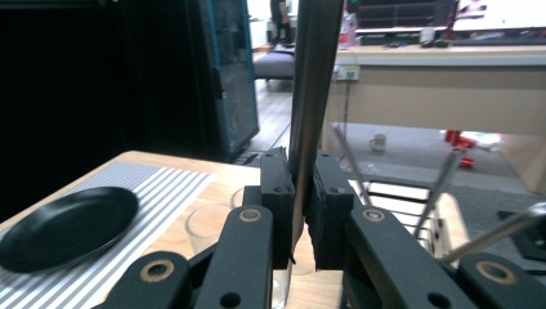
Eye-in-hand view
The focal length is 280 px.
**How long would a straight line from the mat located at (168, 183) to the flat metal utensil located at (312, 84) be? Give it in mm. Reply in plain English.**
A straight line from the mat located at (168, 183) to the flat metal utensil located at (312, 84) would be 609mm long.

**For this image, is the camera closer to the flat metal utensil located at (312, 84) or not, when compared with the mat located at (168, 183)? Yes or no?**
Yes

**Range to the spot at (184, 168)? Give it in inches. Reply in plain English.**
In camera coordinates, the spot at (184, 168) has a depth of 26.6in.

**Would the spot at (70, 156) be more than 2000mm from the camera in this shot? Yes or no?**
No

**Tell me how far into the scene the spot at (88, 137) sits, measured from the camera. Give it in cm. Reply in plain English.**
In camera coordinates, the spot at (88, 137) has a depth of 136.4cm.

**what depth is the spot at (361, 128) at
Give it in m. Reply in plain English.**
Looking through the camera, the spot at (361, 128) is about 2.419m away.

